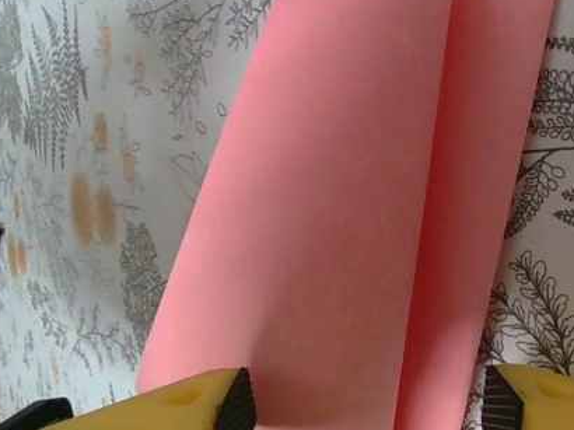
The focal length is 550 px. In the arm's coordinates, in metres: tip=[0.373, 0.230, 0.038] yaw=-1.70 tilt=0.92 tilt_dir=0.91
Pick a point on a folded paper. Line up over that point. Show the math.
Folded paper: at (332, 199)
Spot straight below the gripper: (378, 388)
Gap right in the picture ≈ -0.002 m
Gap up in the picture ≈ 0.033 m
Picture right, in the arm's axes = (cos(yaw), sin(yaw)) = (cos(-1.70), sin(-1.70)) = (-0.129, -0.992)
Picture up, in the arm's axes = (-sin(yaw), cos(yaw)) = (0.992, -0.129)
Move = gap right × picture right + gap up × picture up = -0.002 × (-0.129, -0.992) + 0.033 × (0.992, -0.129) = (0.033, -0.002) m
Goal = tip + move = (0.373, 0.230) + (0.033, -0.002) = (0.406, 0.228) m
Length of the move = √(0.033² + (-0.002)²) = 0.033 m
Lined up before the move (within 0.02 m)? 0.033 ≥ 0.02, so no
